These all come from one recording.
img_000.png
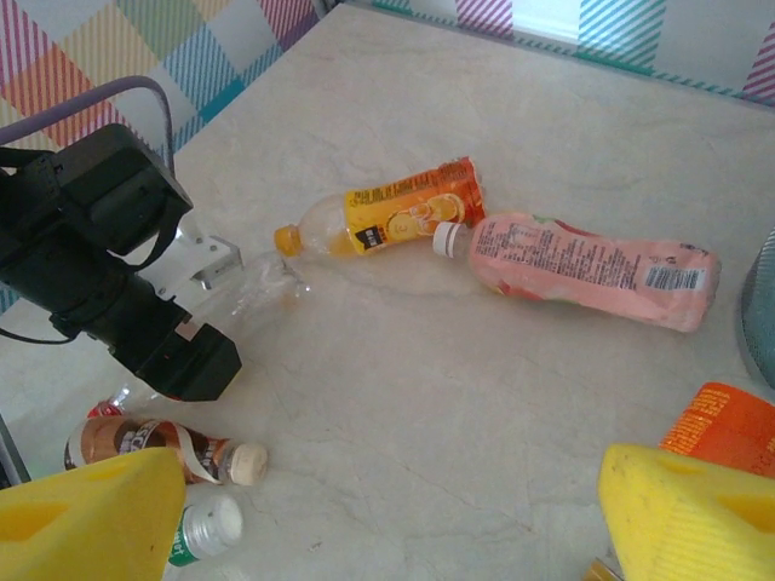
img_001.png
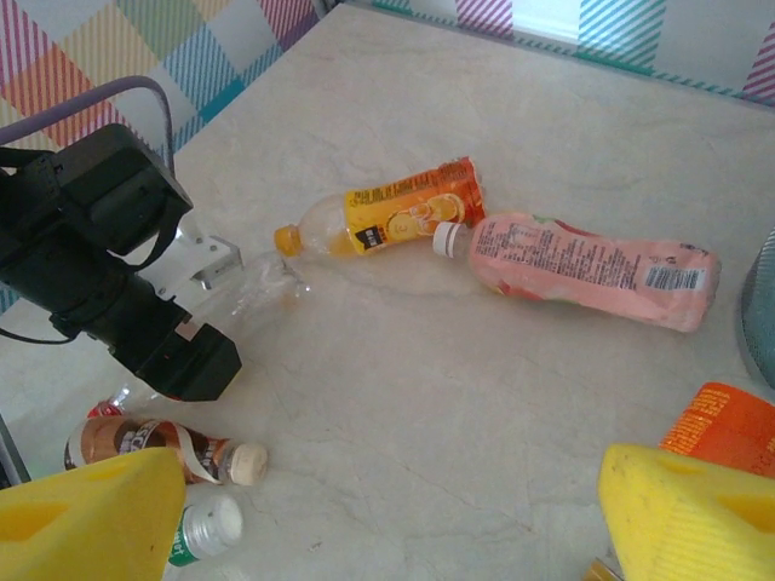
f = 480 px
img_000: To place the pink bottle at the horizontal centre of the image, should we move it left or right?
Left

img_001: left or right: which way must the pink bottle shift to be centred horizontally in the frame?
Left

